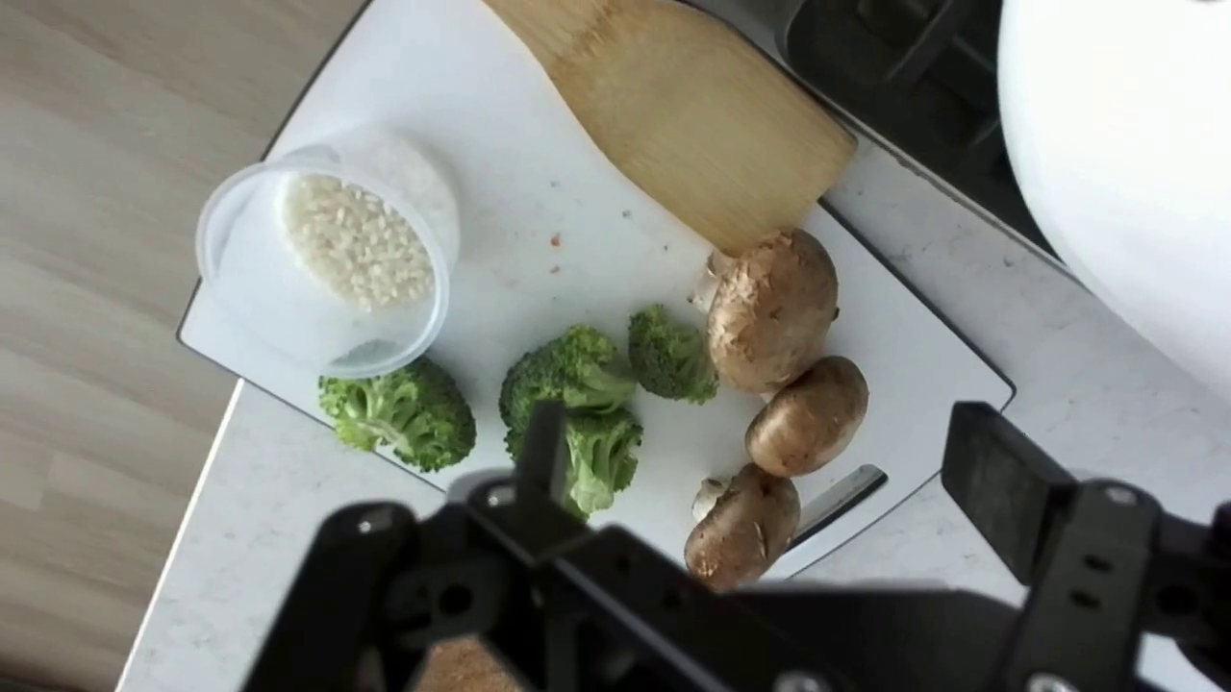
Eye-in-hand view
### Judging by the image, how wide do you think the larger mushroom at (771, 306) is? I need it in cm. Number only.
4.8

### How far off is the larger mushroom at (771, 306) from whoever took this picture? I need it in cm. Number only.
22.9

### distance from the lowest mushroom at (737, 541) to the larger mushroom at (771, 306)? I need it in cm. Number only.
11.4

